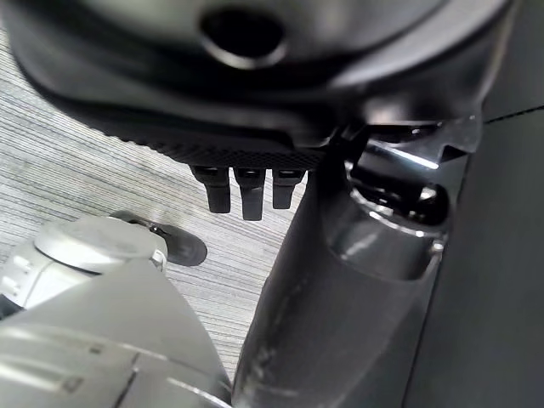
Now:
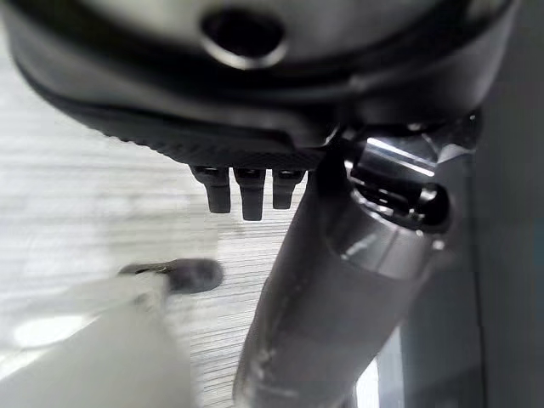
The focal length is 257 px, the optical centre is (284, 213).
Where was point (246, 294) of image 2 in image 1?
[207, 286]
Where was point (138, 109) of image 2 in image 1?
on the gripper
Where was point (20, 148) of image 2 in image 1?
hidden
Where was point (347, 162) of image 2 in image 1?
on the gripper
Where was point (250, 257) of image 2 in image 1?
[225, 253]
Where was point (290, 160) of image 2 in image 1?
on the gripper
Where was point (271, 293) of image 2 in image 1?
on the gripper
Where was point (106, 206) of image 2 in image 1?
[115, 150]
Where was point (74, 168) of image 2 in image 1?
hidden
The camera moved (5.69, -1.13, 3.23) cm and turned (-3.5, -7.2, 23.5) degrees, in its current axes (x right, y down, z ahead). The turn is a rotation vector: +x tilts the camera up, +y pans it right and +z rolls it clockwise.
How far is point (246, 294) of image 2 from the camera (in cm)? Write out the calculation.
In image 1: (207, 286)
Lens distortion: small
Corrected for the turn = (207, 286) rotated by (3.5, 7.2, -23.5) degrees = (272, 285)
Shift in x = 272 − 246 = 26 px
Pixels from centre = 272 − 284 = -12 px
Depth = (focal length × move right − pixels from centre × move ahead) / shift = (257 × 5.69 − (-12) × 3.23) / 26 = (1462.33 − (-38.76)) / 26 = 1501.09 / 26 = 57.7 cm
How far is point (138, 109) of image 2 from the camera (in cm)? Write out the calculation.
In image 1: it moves with the camera, so can't triangulate
Depth by eye ≈ 5.4 cm
